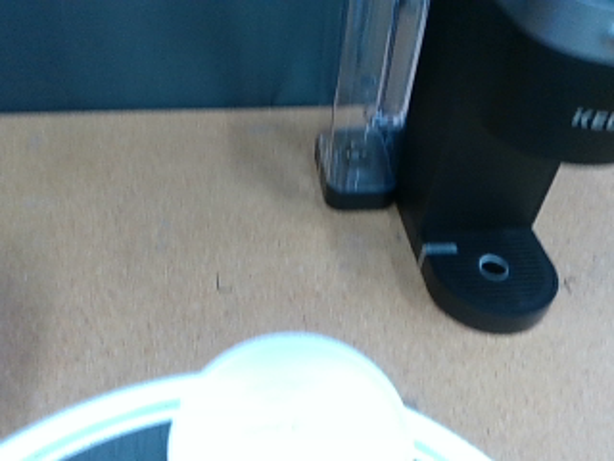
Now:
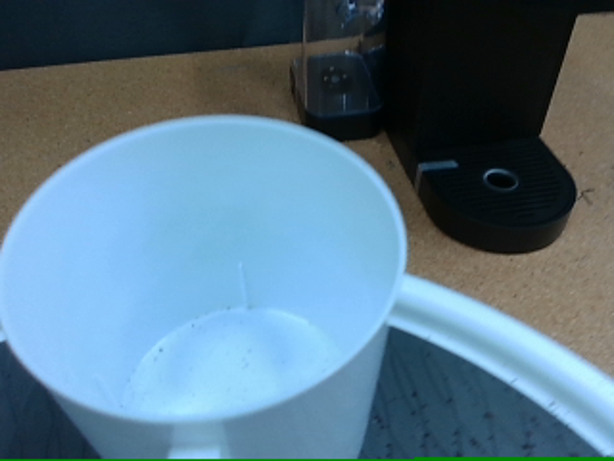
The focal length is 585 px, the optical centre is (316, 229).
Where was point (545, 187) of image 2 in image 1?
[531, 277]
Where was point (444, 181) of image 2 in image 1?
[443, 263]
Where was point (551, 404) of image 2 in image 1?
out of view
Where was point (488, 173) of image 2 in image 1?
[483, 259]
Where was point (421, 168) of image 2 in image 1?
[425, 249]
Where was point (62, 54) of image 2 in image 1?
[110, 102]
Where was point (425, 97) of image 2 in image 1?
[433, 189]
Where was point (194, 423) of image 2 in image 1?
out of view
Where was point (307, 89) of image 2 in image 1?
[330, 165]
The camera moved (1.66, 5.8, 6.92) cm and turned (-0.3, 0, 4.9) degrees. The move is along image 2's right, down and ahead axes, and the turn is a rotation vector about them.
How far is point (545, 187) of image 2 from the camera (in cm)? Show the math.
Same point in image 1: (531, 277)
Lens distortion: small
Corrected for the turn = (531, 277) rotated by (0.3, 0, -4.9) degrees = (534, 255)
Parallax in y = 255 - 187 = 68 px
Pixels from centre = 255 - 229 = 26 px
Depth = (focal length * move down - pixels from centre * move ahead) / parallax = (585 * 5.8 - 26 * 6.92) / 68 = (3393 - 179.92) / 68 = 3213.08 / 68 = 47.3 cm
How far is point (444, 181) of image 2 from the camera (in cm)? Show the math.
Same point in image 1: (443, 263)
Lens distortion: small
Corrected for the turn = (443, 263) rotated by (0.3, 0, -4.9) degrees = (445, 249)
Parallax in y = 249 - 181 = 68 px
Pixels from centre = 249 - 229 = 20 px
Depth = (focal length * move down - pixels from centre * move ahead) / parallax = (585 * 5.8 - 20 * 6.92) / 68 = (3393 - 138.4) / 68 = 3254.6 / 68 = 47.9 cm
